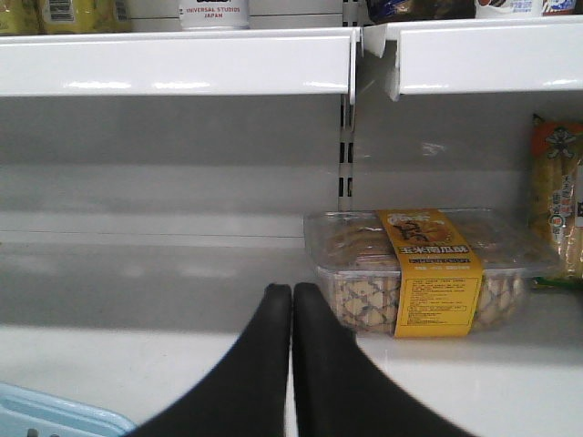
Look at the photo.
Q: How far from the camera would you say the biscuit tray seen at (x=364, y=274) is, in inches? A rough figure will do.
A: ~16 in.
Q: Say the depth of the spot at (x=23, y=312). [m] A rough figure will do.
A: ~0.53 m.
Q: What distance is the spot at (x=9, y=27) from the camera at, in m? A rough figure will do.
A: ~0.40 m.
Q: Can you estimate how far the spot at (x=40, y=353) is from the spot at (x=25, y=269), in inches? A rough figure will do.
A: ~8 in.
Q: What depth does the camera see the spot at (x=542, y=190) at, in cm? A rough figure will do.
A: ~53 cm.
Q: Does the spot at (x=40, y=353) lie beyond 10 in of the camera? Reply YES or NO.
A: YES.
